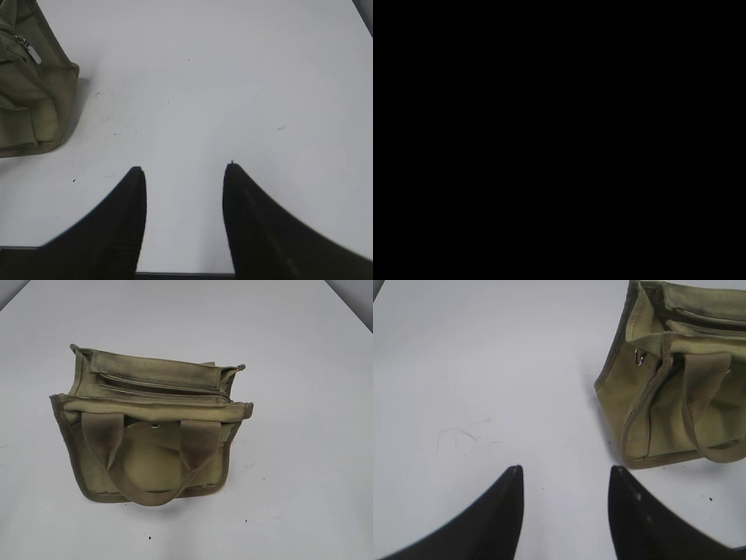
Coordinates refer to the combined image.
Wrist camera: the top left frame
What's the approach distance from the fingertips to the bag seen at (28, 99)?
Around 25.2 cm forward.
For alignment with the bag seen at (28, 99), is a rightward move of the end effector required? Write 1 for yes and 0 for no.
0
